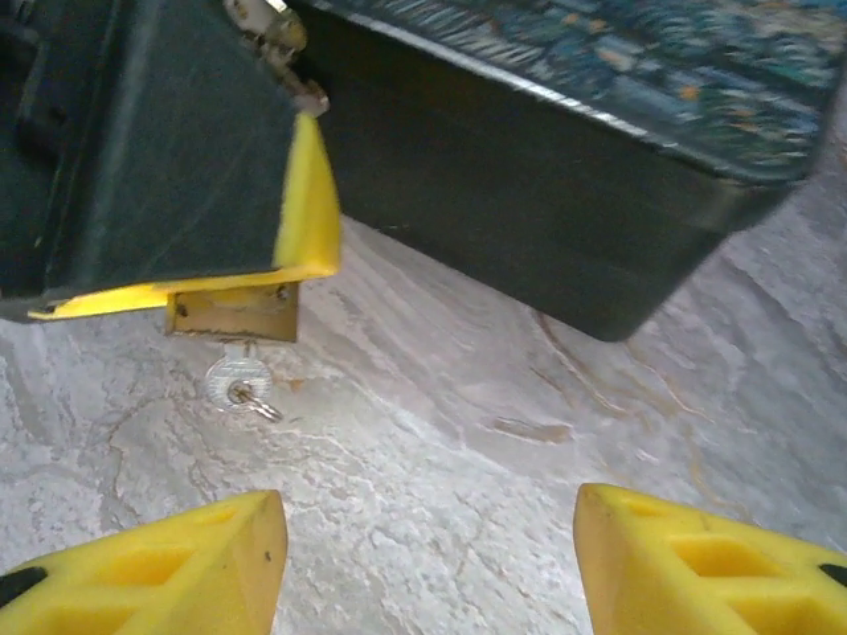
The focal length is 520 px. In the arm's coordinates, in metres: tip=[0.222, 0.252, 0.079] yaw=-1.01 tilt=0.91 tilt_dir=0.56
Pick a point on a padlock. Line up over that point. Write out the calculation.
Padlock: at (232, 311)
Spot straight below the gripper: (431, 537)
Offset right in the image: about -0.046 m
Offset up in the image: about 0.045 m
Image right, in the arm's axes = (cos(yaw), sin(yaw)) = (cos(-1.01), sin(-1.01)) = (0.532, -0.847)
Image up, in the arm's axes = (-sin(yaw), cos(yaw)) = (0.847, 0.532)
Move = offset right * image right + offset up * image up = -0.046 * (0.532, -0.847) + 0.045 * (0.847, 0.532) = (0.014, 0.063) m
Goal = tip + move = (0.222, 0.252) + (0.014, 0.063) = (0.236, 0.315) m
Length of the move = sqrt(0.014^2 + 0.063^2) = 0.065 m
Lined up before the move (within 0.02 m)? 0.065 >= 0.02, so no
